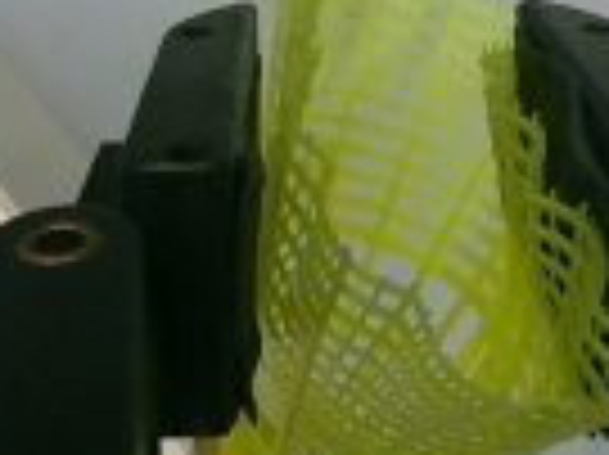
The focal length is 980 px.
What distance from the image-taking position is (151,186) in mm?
81

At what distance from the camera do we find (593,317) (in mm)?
90

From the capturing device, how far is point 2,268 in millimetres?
75

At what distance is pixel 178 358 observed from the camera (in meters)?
0.087

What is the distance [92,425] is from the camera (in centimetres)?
6.2

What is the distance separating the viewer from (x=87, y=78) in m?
0.302

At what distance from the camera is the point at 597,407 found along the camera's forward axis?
8.9cm

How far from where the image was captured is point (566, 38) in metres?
0.102

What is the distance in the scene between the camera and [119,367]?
6.6cm
